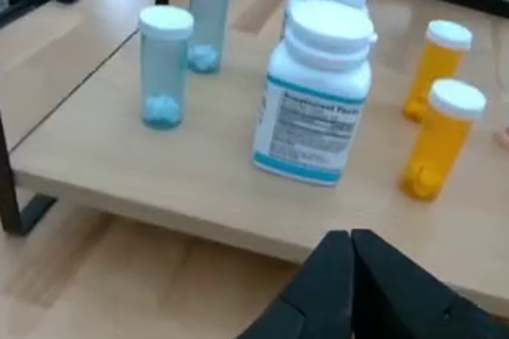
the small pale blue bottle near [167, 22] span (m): 0.066
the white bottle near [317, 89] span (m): 0.088
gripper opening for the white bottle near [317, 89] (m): 0.046
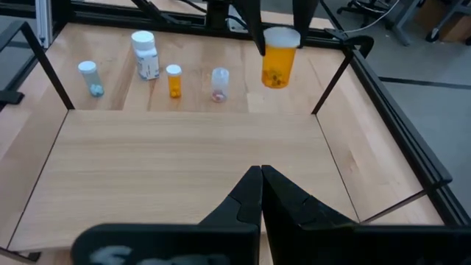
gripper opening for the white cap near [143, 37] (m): 0.039
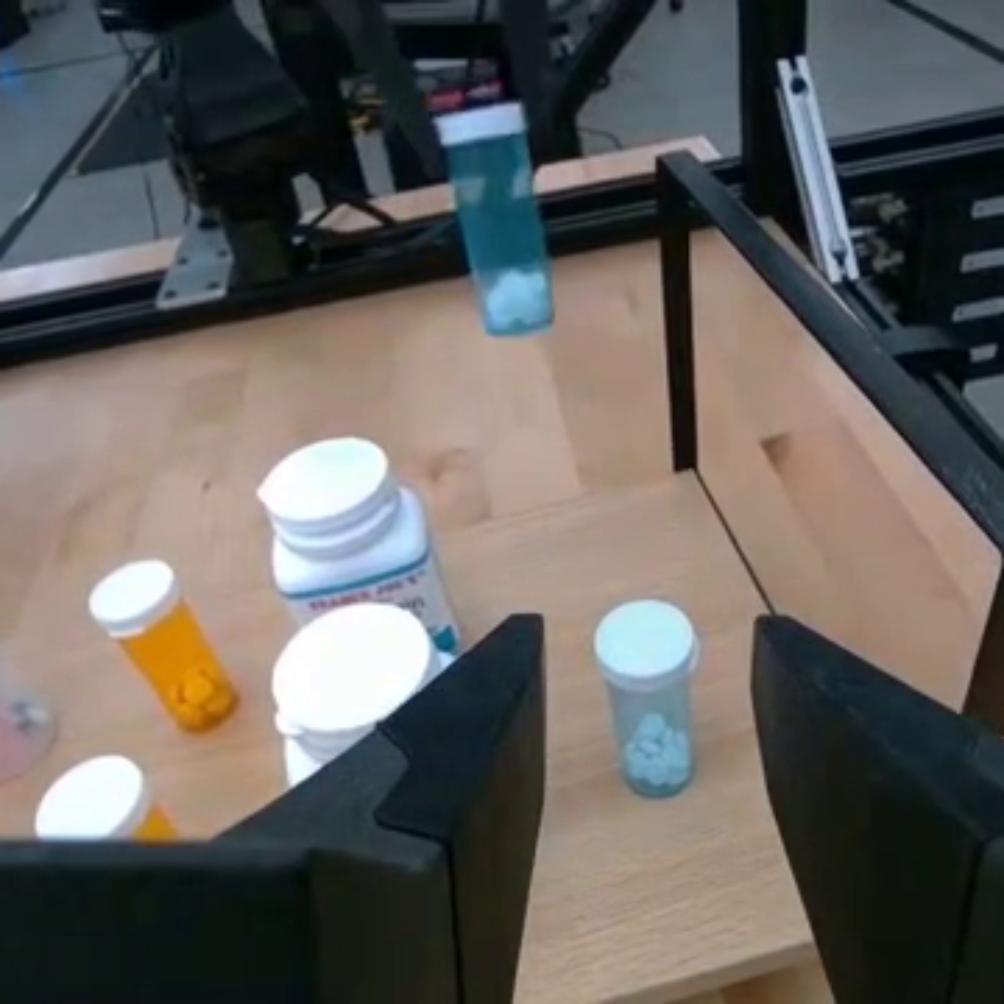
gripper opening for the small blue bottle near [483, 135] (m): 0.022
